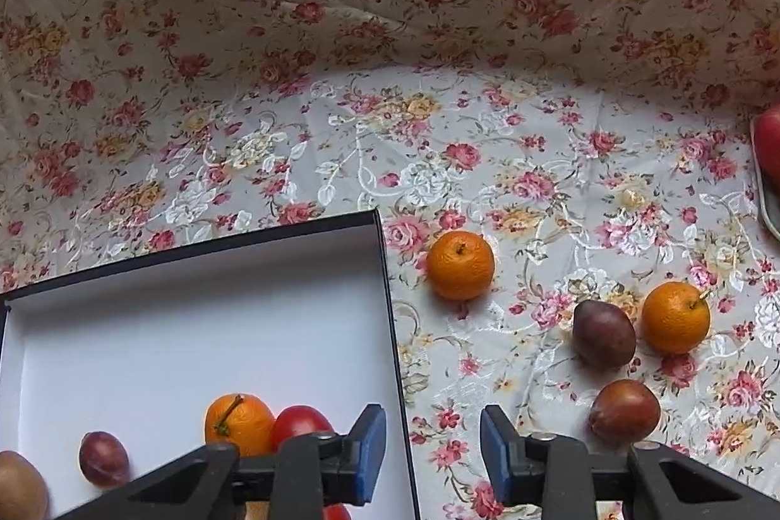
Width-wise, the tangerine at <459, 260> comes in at 3.9 centimetres.
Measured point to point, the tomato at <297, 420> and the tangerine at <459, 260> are 12.4 centimetres apart.
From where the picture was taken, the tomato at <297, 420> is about 23.4 centimetres away.
